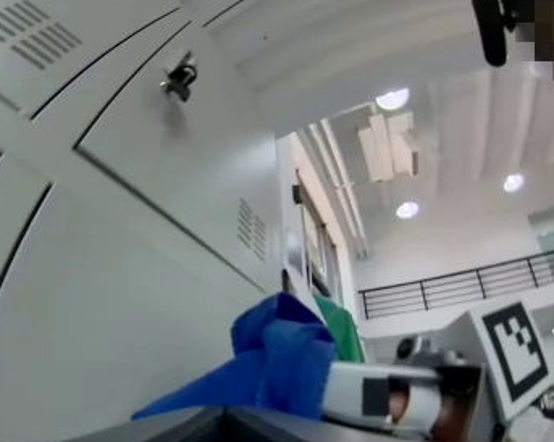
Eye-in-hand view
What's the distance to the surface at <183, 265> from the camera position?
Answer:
6.9 inches
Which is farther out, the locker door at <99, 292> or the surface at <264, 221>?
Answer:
the surface at <264, 221>
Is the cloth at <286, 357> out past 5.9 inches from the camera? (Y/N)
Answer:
N
